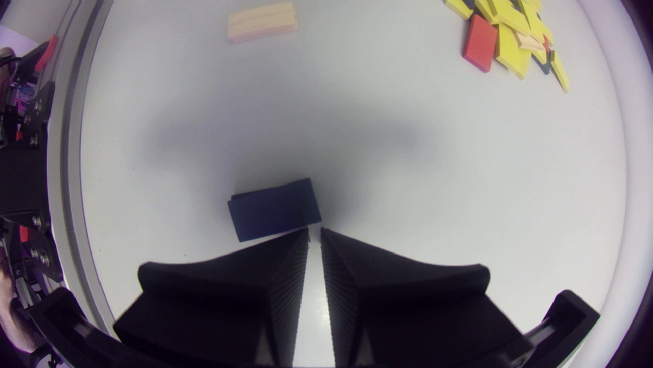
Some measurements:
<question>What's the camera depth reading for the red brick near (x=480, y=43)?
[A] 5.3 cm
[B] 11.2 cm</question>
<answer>B</answer>
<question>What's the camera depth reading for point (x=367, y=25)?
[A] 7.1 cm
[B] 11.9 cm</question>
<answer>B</answer>
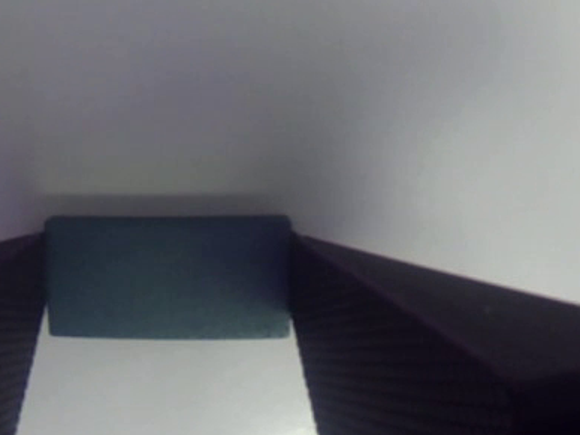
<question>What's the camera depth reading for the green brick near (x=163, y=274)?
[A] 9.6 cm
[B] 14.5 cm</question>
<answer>B</answer>
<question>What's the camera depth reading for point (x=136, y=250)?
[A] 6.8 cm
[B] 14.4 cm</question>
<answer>B</answer>
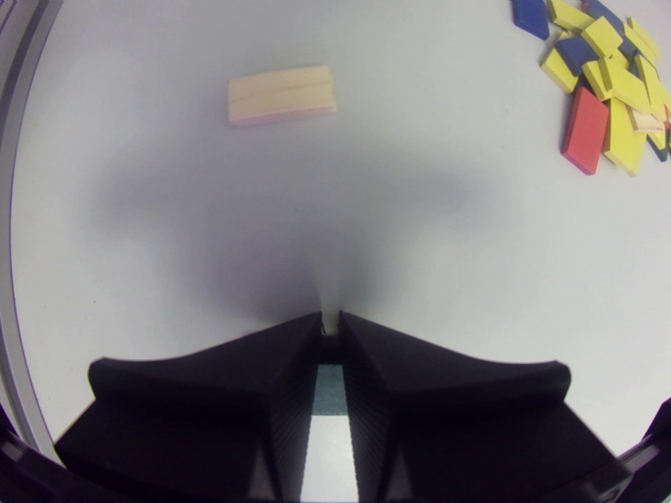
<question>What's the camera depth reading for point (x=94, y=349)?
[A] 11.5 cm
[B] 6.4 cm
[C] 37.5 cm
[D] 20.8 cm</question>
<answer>A</answer>
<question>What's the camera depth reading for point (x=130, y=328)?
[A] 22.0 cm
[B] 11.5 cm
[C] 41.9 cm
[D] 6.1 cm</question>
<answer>B</answer>
